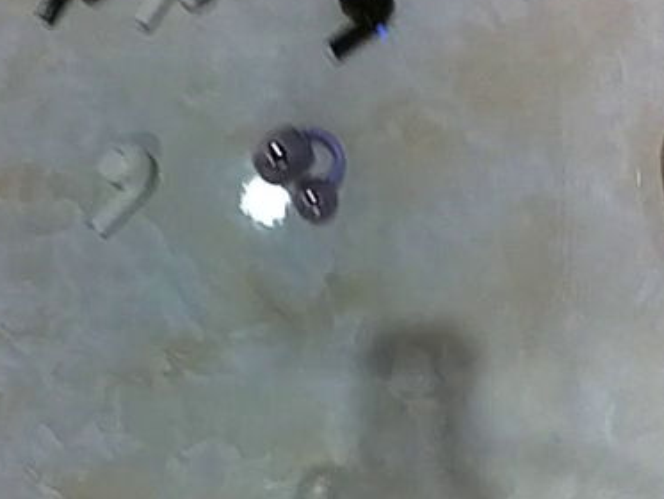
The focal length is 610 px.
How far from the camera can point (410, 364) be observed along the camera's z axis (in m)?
0.188

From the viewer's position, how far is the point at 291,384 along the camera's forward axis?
187 millimetres

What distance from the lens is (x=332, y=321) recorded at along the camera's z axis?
0.620 feet

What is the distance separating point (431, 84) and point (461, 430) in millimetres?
112

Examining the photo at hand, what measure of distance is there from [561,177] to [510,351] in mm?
60

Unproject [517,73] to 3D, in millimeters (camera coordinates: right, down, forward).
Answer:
(63, -59, 194)

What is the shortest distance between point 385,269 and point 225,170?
60mm

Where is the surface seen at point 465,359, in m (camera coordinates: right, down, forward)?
(0.043, 0.034, 0.188)

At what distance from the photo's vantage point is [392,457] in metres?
0.186

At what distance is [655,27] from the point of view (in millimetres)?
196

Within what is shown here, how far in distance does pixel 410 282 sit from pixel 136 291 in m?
0.088

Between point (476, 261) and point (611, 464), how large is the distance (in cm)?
8.6

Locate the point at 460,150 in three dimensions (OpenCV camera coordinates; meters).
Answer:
(0.042, -0.032, 0.193)

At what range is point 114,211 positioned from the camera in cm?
18.7

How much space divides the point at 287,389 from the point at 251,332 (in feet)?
0.070

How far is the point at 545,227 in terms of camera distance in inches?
7.52

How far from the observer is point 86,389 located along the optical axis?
18.7 centimetres

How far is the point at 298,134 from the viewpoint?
0.182 meters
